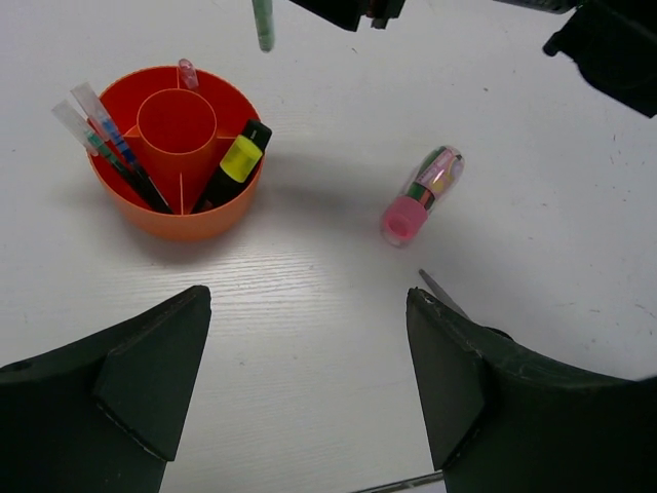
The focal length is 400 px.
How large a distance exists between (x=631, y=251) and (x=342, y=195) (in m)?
0.44

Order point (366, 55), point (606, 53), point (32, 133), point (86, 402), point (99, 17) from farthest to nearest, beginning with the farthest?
1. point (366, 55)
2. point (99, 17)
3. point (32, 133)
4. point (606, 53)
5. point (86, 402)

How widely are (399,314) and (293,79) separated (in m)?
0.32

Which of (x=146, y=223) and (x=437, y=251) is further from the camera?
(x=437, y=251)

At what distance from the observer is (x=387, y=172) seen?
1.659ft

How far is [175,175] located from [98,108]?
7.6 centimetres

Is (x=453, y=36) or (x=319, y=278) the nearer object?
(x=319, y=278)

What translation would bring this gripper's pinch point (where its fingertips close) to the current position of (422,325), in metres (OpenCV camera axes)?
(0.037, 0.006, -0.025)

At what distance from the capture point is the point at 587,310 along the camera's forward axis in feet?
1.71

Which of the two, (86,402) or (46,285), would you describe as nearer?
(86,402)

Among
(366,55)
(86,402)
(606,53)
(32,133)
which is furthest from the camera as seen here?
(366,55)

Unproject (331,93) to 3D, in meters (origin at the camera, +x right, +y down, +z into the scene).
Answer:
(0.013, -0.202, 0.518)

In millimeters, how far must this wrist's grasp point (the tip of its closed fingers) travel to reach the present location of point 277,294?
281

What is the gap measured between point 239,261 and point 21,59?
1.056ft

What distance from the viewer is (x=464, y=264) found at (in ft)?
1.62

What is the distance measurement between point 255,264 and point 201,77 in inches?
7.48

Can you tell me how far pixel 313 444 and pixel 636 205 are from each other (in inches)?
23.11

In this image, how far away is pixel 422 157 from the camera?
52.5cm

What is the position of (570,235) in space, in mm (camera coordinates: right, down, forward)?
(345, -20, 552)

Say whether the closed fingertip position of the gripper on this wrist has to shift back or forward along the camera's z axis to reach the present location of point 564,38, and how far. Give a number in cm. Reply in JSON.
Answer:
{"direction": "forward", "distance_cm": 8.2}

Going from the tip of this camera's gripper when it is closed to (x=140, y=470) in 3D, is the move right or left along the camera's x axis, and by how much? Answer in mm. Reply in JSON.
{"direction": "left", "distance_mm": 38}

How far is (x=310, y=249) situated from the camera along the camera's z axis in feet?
1.48

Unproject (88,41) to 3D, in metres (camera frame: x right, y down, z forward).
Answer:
(-0.265, -0.238, 0.455)

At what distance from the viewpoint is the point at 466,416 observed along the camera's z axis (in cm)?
8.6

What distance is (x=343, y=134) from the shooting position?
505 millimetres

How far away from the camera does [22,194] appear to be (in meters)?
0.39

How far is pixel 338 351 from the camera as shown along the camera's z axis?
42.5 cm
